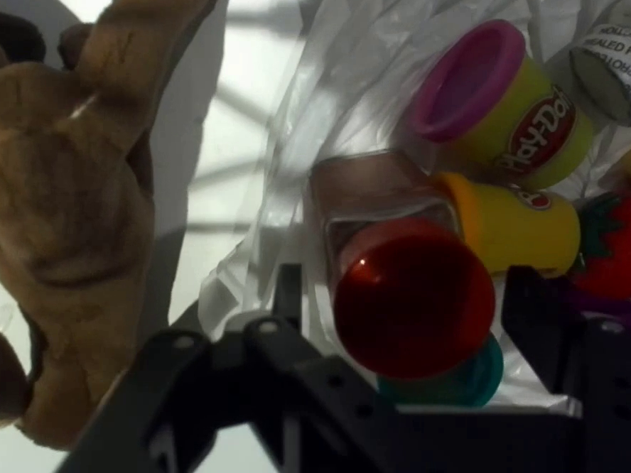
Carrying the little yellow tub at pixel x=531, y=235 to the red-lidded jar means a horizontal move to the left in the frame.
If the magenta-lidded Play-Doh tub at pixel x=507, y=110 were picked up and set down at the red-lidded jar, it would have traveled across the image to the left.
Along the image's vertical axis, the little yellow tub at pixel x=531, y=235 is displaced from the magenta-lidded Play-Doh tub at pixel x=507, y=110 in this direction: down.
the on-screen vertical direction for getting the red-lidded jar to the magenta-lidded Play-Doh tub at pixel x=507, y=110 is up
